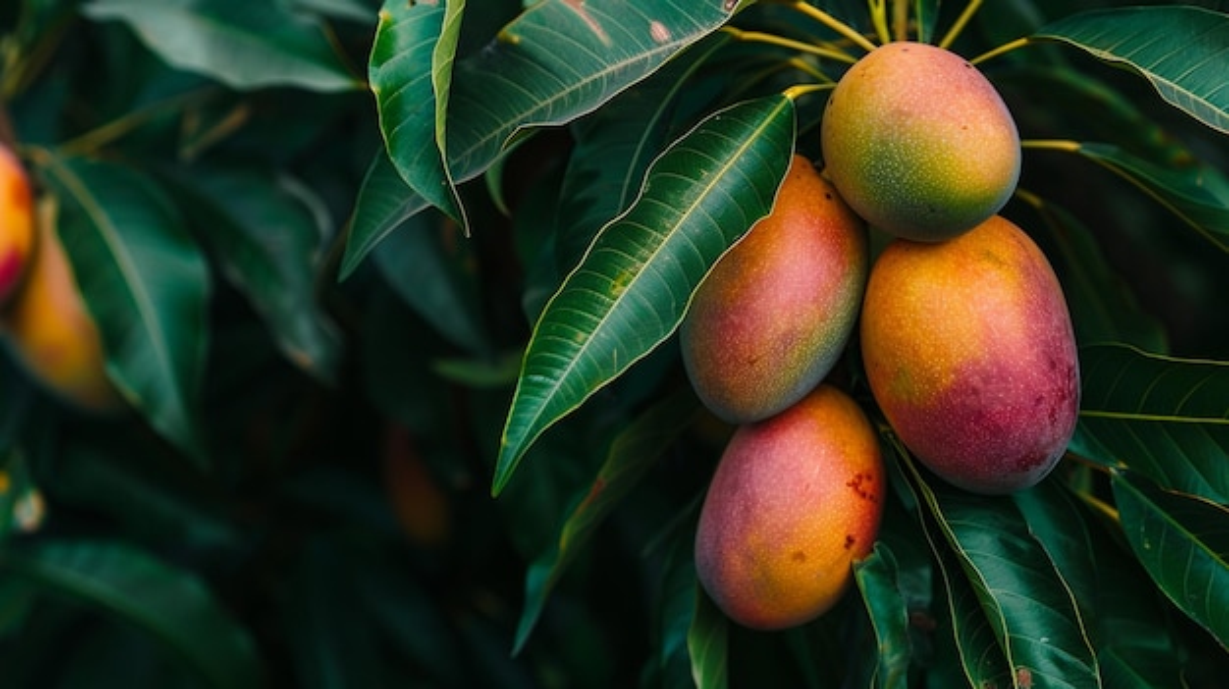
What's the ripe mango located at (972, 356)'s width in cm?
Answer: 8.1cm
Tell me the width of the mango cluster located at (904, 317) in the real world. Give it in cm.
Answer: 15.4cm
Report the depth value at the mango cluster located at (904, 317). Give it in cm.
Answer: 81.3cm
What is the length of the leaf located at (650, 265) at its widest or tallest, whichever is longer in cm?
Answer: 18.5cm
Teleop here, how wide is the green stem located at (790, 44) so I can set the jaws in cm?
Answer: 0.3cm
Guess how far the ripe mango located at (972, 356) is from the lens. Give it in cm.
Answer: 80.0cm
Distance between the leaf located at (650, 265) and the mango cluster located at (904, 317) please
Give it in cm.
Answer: 10.6cm
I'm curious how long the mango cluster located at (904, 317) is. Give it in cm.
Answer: 23.5cm
